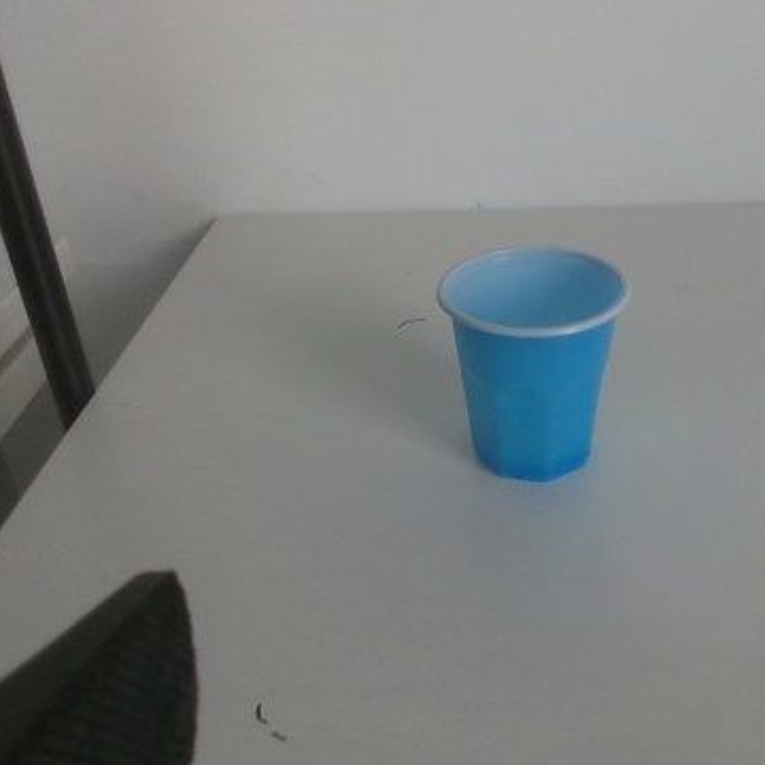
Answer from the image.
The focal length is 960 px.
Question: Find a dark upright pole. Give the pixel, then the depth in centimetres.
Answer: x=13, y=202, 42.2 cm

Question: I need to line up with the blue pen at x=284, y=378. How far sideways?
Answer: no blue pen in view

